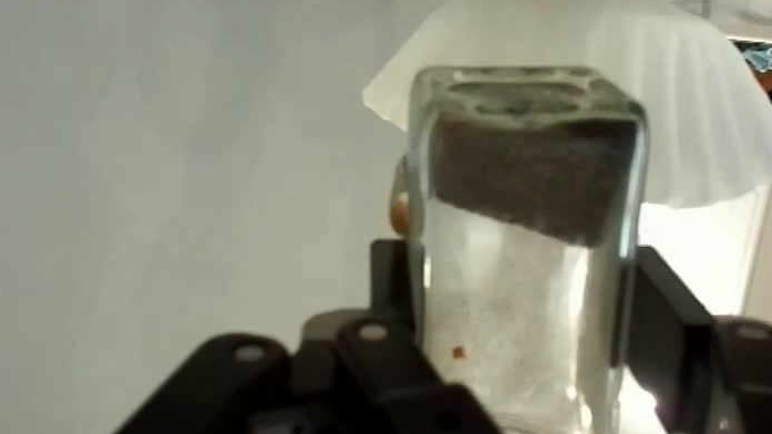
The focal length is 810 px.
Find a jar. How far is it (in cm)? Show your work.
Position in the image: (533, 265)
Endpoints: (408, 250), (628, 273)
Size in pixels = sqrt((628 - 408)^2 + (273 - 250)^2) = 221 px
Actual size ≈ 4.0 cm
Distance from the camera = focal length * actual size / size in pixels = 810 * 4.0 / 221 = 14.7 cm
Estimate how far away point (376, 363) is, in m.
0.116
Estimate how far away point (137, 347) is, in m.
2.030
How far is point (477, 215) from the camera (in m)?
0.145
